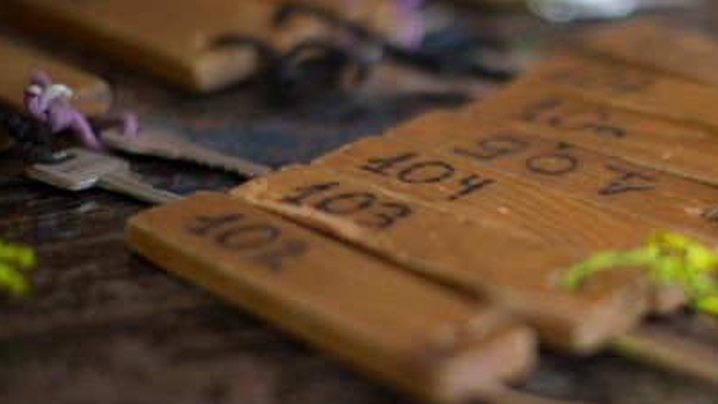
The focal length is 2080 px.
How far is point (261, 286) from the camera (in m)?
0.433
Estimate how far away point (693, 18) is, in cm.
64.1
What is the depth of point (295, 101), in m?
0.554
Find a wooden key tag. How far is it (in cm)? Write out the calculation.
Position in the image: (460, 254)
Opposite edges: (248, 182), (636, 322)
Apparent span = sqrt((636 - 248)^2 + (322 - 182)^2) = 412 px
Physical span ≈ 8.7 cm
Depth = focal length * physical span / apparent span = 2080 * 8.7 / 412 = 43.9 cm
